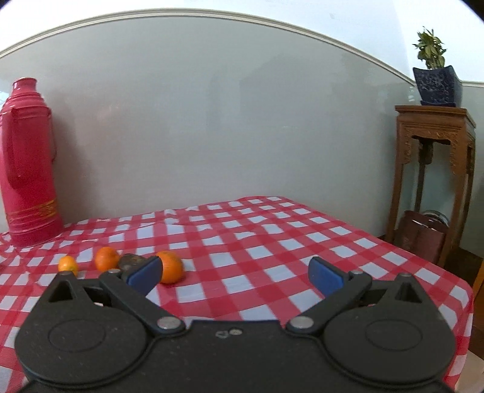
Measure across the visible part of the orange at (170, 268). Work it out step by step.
True span: about 4.0 cm
Edges: (168, 250), (173, 283)
Apparent span = sqrt((173 - 168)^2 + (283 - 250)^2) = 33 px
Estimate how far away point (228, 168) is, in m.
0.592
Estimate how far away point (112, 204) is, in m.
0.508
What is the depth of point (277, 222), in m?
0.439
